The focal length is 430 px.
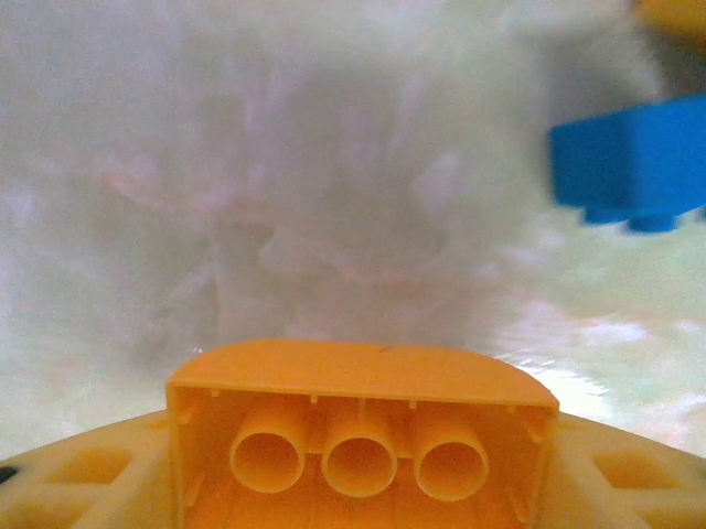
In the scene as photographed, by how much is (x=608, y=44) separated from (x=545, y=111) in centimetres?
2.1

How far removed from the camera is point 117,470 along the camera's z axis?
0.07 m

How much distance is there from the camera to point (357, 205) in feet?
0.35

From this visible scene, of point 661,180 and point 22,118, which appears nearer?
point 661,180

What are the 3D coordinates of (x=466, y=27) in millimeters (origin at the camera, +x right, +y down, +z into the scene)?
(26, -55, 100)

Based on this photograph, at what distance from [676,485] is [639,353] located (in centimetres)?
6.5

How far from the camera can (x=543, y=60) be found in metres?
0.10

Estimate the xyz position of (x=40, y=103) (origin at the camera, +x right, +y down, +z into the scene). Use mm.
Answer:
(-73, -38, 101)

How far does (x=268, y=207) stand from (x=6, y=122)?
0.06 m

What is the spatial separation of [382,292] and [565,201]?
5.0 cm

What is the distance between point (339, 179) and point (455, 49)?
0.133ft

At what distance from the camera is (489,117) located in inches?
4.10

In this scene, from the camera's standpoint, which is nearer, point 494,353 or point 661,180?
point 661,180

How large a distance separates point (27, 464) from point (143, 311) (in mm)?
50

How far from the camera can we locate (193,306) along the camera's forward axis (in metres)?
0.11

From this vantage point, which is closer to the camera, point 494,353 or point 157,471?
point 157,471

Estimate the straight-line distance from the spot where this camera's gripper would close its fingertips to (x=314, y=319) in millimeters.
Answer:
26

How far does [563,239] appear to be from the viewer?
111 millimetres

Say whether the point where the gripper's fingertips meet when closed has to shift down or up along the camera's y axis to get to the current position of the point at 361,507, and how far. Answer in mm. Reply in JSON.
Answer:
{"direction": "down", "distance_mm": 20}

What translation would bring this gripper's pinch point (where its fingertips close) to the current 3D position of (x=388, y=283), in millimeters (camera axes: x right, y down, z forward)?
(8, -25, 17)

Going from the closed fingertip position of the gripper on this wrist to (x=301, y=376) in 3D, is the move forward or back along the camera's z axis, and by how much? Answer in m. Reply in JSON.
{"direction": "back", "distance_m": 0.021}

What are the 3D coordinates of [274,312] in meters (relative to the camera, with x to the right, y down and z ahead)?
(-0.020, 0.013, 0.113)

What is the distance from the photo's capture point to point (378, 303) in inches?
4.44

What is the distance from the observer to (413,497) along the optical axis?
8.9 centimetres

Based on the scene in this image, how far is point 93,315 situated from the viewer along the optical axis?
11.1 cm
